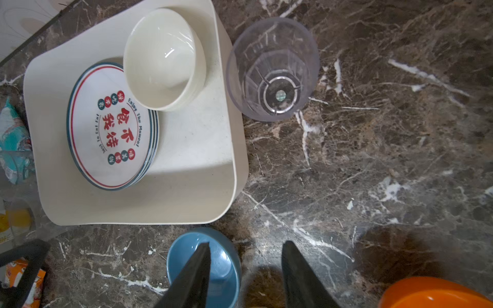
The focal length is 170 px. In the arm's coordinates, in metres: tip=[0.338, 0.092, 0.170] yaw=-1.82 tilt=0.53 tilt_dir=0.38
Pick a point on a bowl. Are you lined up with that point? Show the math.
Bowl: pixel (163, 54)
Where the gripper would land: (281, 185)
Offset right in the image ~ -0.169 m
Offset up in the image ~ 0.181 m
Image right, in the arm's axes = (cos(yaw), sin(yaw)) = (cos(-1.82), sin(-1.82)) = (-0.247, -0.969)
Image up, in the arm's axes = (-sin(yaw), cos(yaw)) = (0.969, -0.247)
Move = offset right * image right + offset up * image up = -0.169 * (-0.247, -0.969) + 0.181 * (0.969, -0.247) = (0.217, 0.119) m
Target = tip + move = (0.338, 0.092) + (0.217, 0.119) = (0.555, 0.211) m
Distance to move = sqrt(0.217**2 + 0.119**2) = 0.247 m
Lined up (within 0.02 m)? 0.247 >= 0.02, so no
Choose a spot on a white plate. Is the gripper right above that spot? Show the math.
White plate: pixel (110, 127)
Where the gripper would land: (281, 185)
Offset right in the image ~ -0.300 m
Offset up in the image ~ 0.085 m
Image right, in the arm's axes = (cos(yaw), sin(yaw)) = (cos(-1.82), sin(-1.82)) = (-0.247, -0.969)
Image up, in the arm's axes = (-sin(yaw), cos(yaw)) = (0.969, -0.247)
Move = offset right * image right + offset up * image up = -0.300 * (-0.247, -0.969) + 0.085 * (0.969, -0.247) = (0.156, 0.270) m
Target = tip + move = (0.338, 0.092) + (0.156, 0.270) = (0.494, 0.362) m
Distance to move = sqrt(0.156**2 + 0.270**2) = 0.312 m
Lined up (within 0.02 m)? 0.312 >= 0.02, so no
